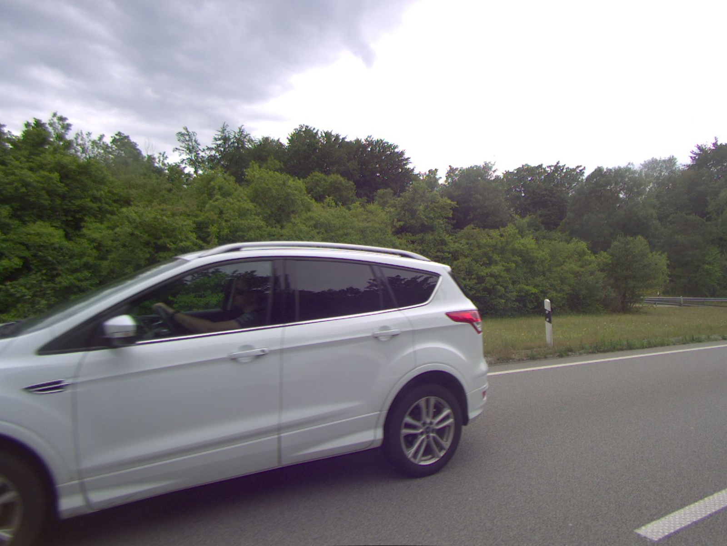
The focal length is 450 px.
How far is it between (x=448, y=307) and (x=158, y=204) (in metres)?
15.0

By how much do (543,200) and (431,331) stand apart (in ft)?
214

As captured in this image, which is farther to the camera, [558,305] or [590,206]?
[590,206]

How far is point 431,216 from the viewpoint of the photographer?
23014 millimetres

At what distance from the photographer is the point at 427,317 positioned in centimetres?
340

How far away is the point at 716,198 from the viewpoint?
55.2 metres

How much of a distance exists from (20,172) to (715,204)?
72.4 m

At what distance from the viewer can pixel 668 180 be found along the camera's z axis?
5985cm

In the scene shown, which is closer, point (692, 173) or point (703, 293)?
point (703, 293)

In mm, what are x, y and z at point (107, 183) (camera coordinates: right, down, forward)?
(-9394, -3171, 17070)

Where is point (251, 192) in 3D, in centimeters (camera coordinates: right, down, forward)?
(-510, -351, 2073)

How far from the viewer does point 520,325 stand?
153 inches

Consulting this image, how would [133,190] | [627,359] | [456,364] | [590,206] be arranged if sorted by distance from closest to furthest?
[456,364] → [627,359] → [133,190] → [590,206]

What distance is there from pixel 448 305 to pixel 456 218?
202 ft

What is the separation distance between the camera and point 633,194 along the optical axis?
53.1 metres

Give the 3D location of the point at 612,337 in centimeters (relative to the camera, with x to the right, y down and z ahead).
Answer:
(568, 141, 987)

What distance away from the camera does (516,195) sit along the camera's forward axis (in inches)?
2806

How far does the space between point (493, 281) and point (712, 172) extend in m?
78.2

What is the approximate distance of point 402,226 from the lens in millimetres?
23773

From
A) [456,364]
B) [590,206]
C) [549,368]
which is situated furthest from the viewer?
[590,206]

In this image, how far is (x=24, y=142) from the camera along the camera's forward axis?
53.9 ft

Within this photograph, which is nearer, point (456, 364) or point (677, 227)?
point (456, 364)

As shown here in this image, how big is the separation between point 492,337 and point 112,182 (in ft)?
58.1
